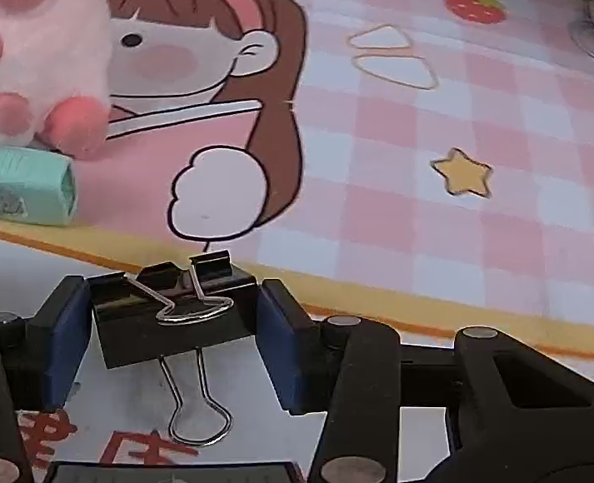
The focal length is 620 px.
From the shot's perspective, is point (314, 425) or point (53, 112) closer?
point (314, 425)

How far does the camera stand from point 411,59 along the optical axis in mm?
286

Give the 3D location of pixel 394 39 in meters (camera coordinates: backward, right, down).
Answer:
(-0.295, 0.051, -0.097)

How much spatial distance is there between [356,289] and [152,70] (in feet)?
0.433

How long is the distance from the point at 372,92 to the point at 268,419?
0.503 feet

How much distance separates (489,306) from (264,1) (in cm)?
19.1

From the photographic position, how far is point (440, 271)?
0.696ft

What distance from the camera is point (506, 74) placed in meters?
0.290

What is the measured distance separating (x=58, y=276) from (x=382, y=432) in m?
0.145

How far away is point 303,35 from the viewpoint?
0.939ft

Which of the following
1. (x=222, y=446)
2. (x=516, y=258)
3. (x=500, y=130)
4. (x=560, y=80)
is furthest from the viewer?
(x=560, y=80)

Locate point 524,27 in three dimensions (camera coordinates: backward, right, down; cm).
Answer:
(-32.2, 13.3, -11.4)

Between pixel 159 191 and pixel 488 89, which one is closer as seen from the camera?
pixel 159 191

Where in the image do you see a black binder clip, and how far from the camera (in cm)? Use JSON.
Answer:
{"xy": [175, 316], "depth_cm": 13.6}

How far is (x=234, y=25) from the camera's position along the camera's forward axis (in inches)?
11.16

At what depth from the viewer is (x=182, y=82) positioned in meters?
0.253

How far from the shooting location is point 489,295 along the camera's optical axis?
20.9 centimetres

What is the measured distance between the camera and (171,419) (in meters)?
0.167
